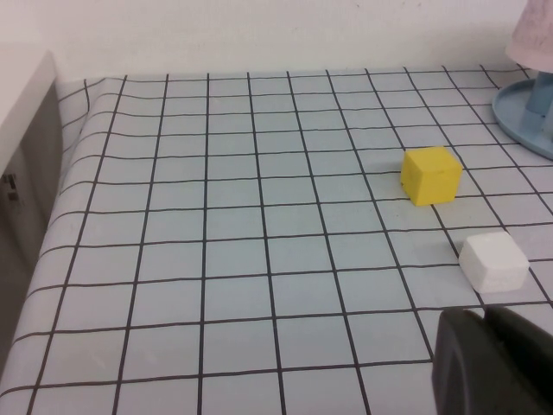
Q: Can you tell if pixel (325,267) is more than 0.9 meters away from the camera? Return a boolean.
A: false
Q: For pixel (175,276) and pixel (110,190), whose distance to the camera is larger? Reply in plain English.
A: Of pixel (175,276) and pixel (110,190), the one sitting further away is pixel (110,190).
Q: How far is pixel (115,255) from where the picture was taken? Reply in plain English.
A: From the viewpoint of this photo, pixel (115,255) is 0.420 meters away.
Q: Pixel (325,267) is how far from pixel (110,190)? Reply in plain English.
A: distance from pixel (110,190) to pixel (325,267) is roughly 0.217 meters
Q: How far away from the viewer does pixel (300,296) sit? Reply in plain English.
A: From the lens, pixel (300,296) is about 0.388 meters away.
